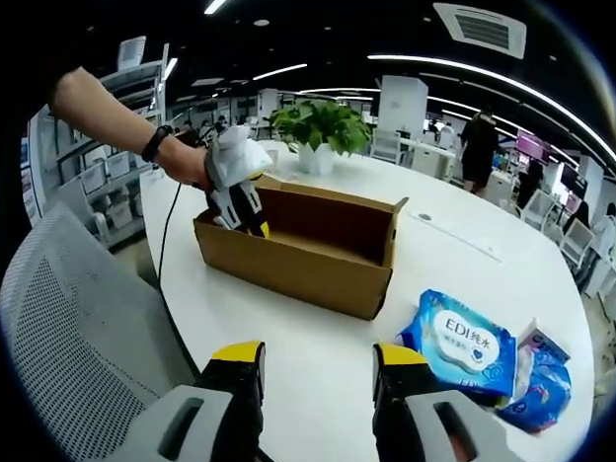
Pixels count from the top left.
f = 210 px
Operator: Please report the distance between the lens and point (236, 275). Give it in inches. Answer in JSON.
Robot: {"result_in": 12.2}
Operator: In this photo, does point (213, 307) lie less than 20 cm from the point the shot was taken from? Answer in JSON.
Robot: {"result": false}
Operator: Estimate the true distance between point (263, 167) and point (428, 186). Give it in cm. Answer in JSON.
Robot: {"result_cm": 80.7}
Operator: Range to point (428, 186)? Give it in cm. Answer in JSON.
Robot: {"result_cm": 79.9}
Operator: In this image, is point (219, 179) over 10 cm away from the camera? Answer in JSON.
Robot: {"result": true}
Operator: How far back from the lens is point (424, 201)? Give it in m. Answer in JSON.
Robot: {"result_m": 0.629}
